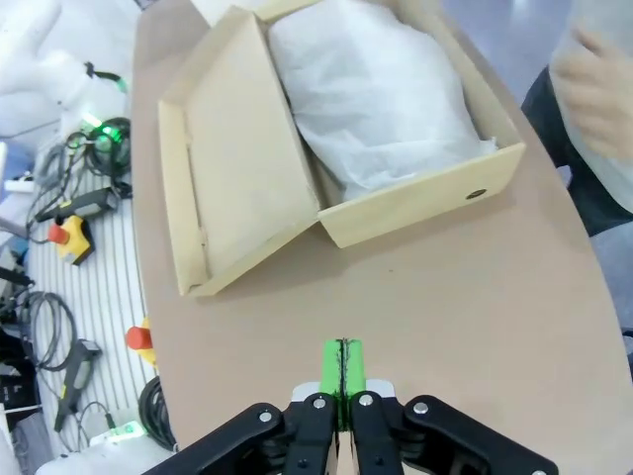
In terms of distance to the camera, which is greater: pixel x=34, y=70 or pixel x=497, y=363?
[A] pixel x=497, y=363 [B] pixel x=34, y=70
B
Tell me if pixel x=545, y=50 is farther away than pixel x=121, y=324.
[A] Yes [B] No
A
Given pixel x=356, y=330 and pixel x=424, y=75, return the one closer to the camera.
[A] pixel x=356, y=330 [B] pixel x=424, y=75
B
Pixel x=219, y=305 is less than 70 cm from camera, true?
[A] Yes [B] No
A
